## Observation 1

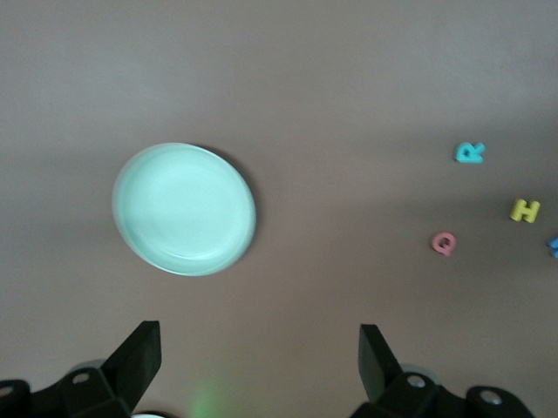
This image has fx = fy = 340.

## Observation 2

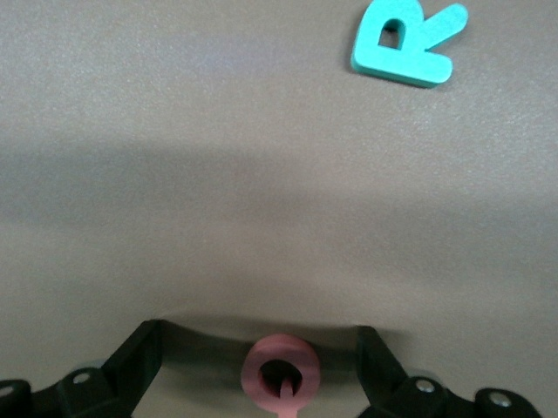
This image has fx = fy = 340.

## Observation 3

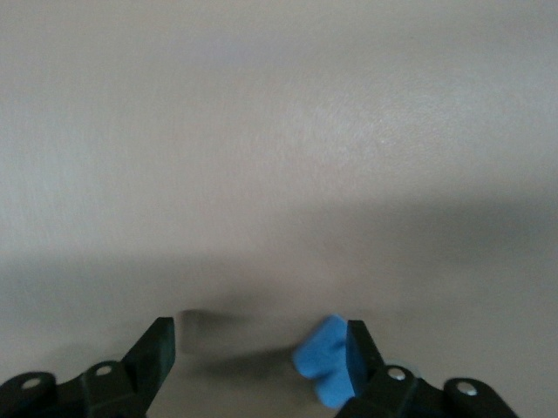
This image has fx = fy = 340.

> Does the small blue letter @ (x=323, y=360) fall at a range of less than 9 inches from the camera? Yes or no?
yes
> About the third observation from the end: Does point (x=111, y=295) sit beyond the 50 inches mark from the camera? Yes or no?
no
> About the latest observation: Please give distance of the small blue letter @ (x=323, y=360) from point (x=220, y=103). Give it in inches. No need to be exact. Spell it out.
five inches
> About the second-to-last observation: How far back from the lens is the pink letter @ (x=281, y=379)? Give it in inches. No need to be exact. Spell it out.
six inches
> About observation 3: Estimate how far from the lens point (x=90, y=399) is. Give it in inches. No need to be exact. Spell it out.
four inches
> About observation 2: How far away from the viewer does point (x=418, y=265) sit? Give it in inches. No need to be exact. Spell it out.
five inches
